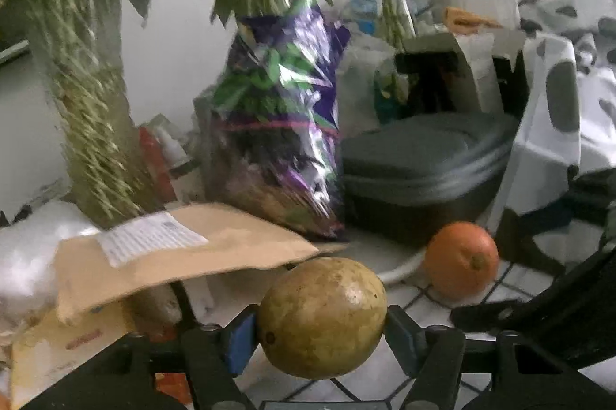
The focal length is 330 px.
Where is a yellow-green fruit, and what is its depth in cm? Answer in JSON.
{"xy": [323, 316], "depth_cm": 12.0}
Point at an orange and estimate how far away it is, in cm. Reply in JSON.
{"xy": [462, 254], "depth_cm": 19.3}
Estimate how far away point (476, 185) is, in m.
0.23
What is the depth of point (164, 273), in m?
0.14
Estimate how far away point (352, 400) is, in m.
0.16
